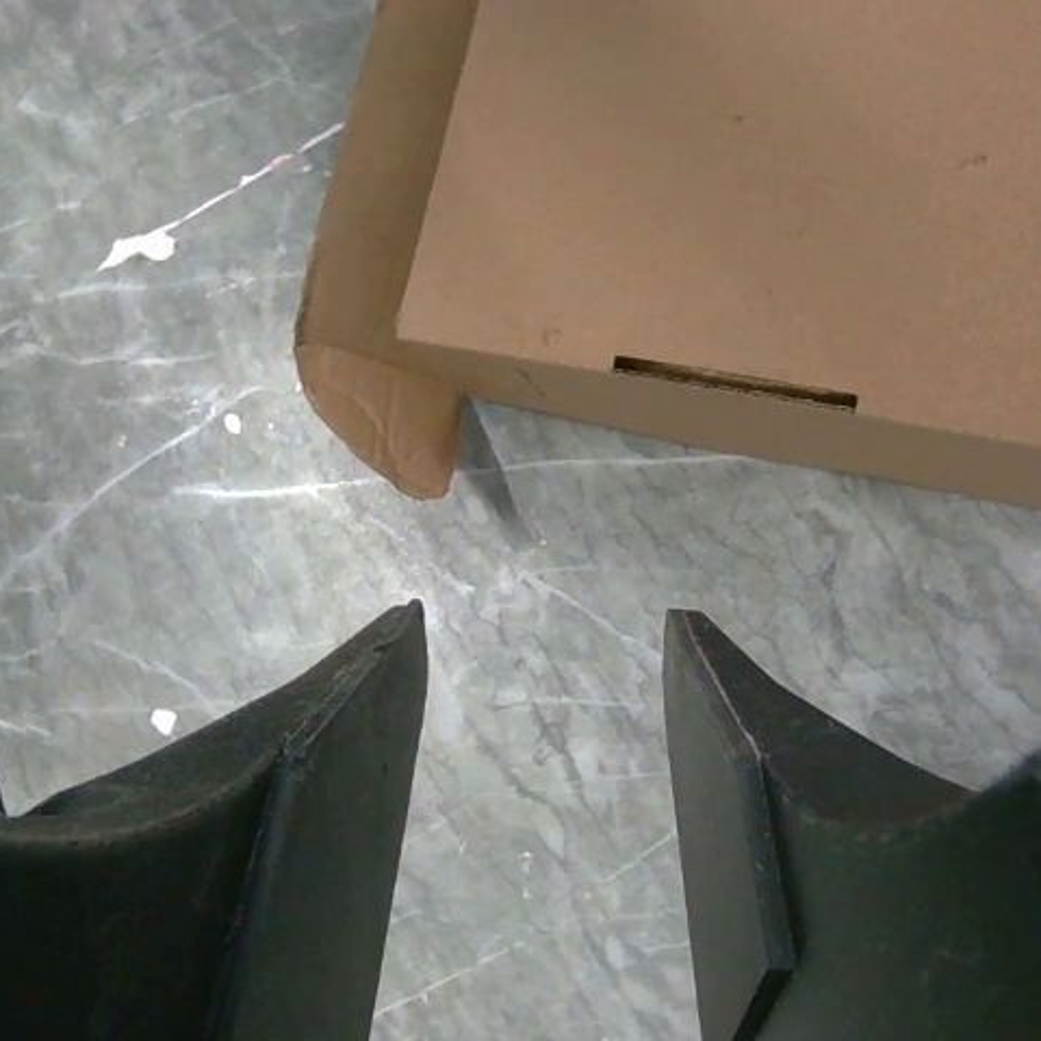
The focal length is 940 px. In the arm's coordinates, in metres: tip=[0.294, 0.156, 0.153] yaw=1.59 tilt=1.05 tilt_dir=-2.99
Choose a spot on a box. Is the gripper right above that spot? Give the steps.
Box: pixel (764, 228)
Spot straight below the gripper: (675, 651)
Gap right in the image ~ 0.033 m
Gap up in the image ~ 0.101 m
Image right, in the arm's axes = (cos(yaw), sin(yaw)) = (cos(1.59), sin(1.59)) = (-0.019, 1.000)
Image up, in the arm's axes = (-sin(yaw), cos(yaw)) = (-1.000, -0.019)
Move = gap right * image right + gap up * image up = 0.033 * (-0.019, 1.000) + 0.101 * (-1.000, -0.019) = (-0.102, 0.031) m
Goal = tip + move = (0.294, 0.156) + (-0.102, 0.031) = (0.192, 0.187) m
Length of the move = sqrt((-0.102)**2 + 0.031**2) = 0.107 m
Lined up (within 0.02 m)? 0.107 >= 0.02, so no
